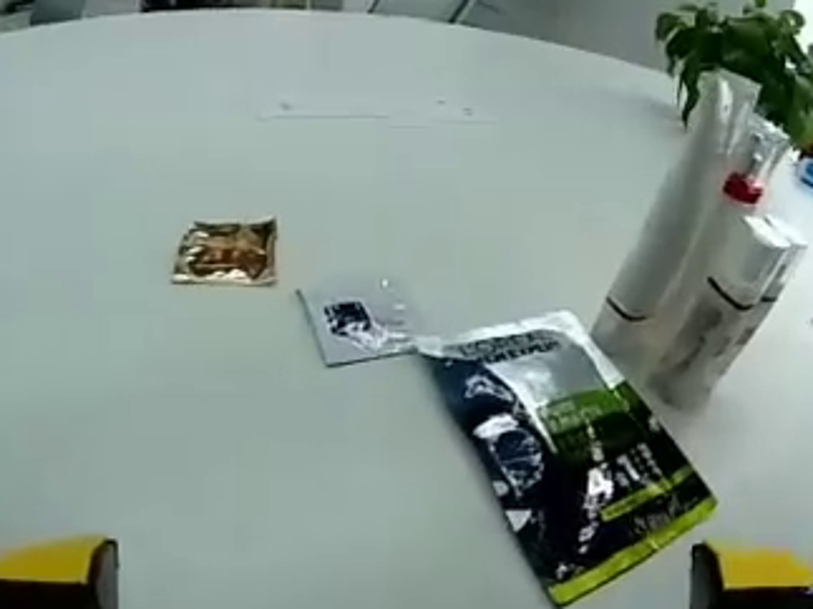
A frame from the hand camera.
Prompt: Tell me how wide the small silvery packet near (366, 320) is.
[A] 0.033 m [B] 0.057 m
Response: B

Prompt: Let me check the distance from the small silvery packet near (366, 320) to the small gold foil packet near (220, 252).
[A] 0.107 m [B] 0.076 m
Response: A

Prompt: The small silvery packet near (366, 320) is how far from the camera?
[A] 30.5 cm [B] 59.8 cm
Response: A

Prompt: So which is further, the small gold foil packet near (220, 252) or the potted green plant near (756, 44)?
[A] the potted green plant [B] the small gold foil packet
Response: A

